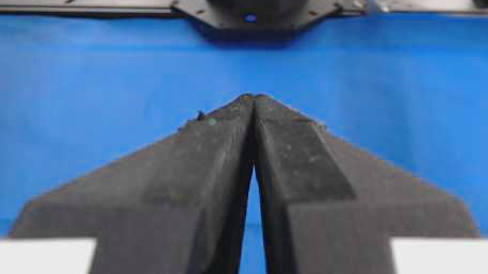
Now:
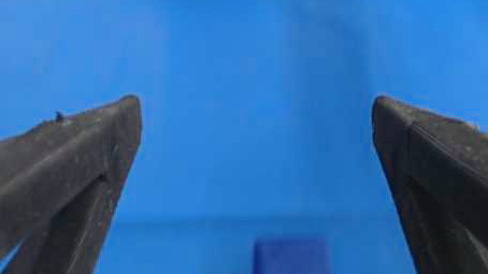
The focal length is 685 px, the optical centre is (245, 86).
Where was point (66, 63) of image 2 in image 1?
[158, 112]
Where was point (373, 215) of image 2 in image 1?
hidden
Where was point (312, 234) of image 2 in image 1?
hidden
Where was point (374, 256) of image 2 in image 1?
hidden
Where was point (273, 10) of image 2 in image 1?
[328, 78]
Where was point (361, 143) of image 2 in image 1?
hidden
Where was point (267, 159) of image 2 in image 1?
hidden
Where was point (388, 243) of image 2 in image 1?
hidden
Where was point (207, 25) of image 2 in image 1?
[273, 87]
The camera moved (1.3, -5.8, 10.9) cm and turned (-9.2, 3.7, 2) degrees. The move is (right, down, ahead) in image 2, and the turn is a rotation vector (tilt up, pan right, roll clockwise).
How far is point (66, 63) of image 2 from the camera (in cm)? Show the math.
Same point in image 1: (158, 112)
Lens distortion: small
Without the rotation = (158, 112) rotated by (9.2, -3.7, -2) degrees = (111, 5)
Disparity in y = 5 - 63 = -58 px
Pixels from centre = 5 - 86 = -81 px
Depth = (focal length * move down - pixels from centre * move ahead) / disparity = (685 * (-5.8) - (-81) * 10.9) / (-58) = (-3973 - (-882.9)) / (-58) = -3090.1 / (-58) = 53.3 cm
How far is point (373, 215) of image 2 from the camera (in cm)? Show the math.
Same point in image 1: hidden, so can't triangulate
Depth by eye ≈ 43.0 cm
